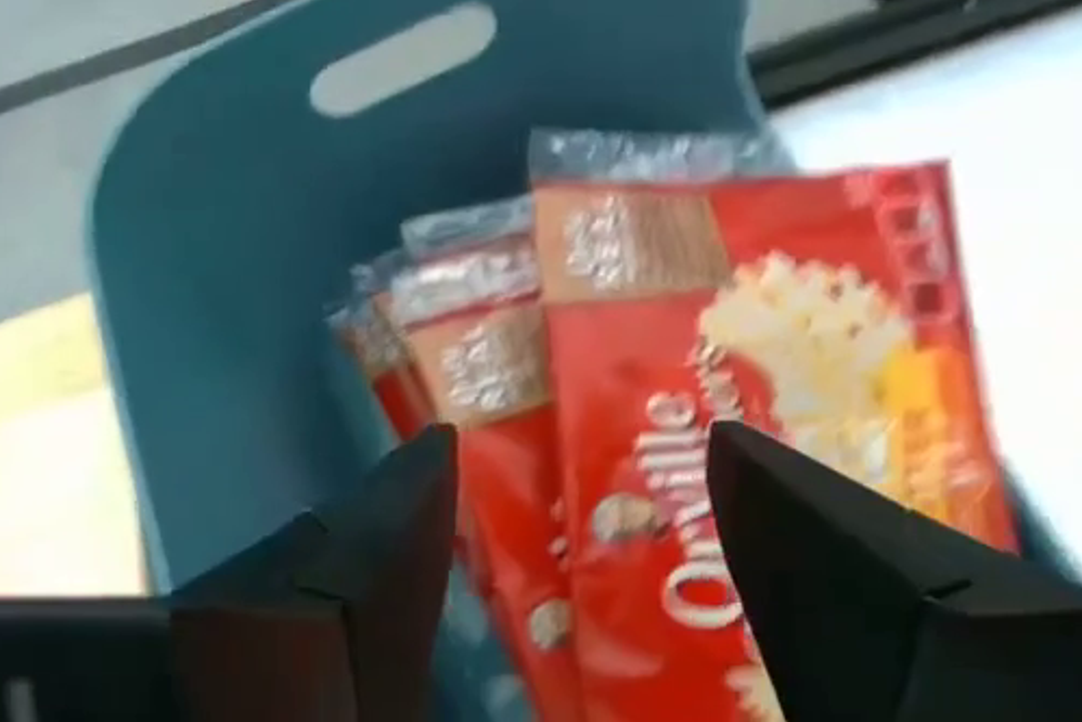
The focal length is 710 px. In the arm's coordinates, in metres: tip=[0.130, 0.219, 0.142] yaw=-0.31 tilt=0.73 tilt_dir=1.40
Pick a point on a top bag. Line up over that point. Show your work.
Top bag: pixel (777, 358)
Going straight down, the gripper lands at: (597, 506)
Gap right in the image ≈ 0.042 m
Gap up in the image ≈ 0.033 m
Image right, in the arm's axes = (cos(yaw), sin(yaw)) = (cos(-0.31), sin(-0.31)) = (0.952, -0.305)
Image up, in the arm's axes = (-sin(yaw), cos(yaw)) = (0.305, 0.952)
Move = gap right * image right + gap up * image up = 0.042 * (0.952, -0.305) + 0.033 * (0.305, 0.952) = (0.050, 0.019) m
Goal = tip + move = (0.130, 0.219) + (0.050, 0.019) = (0.180, 0.238) m
Length of the move = sqrt(0.050^2 + 0.019^2) = 0.053 m
Lined up to begin with (within 0.02 m)? 0.053 >= 0.02, so no
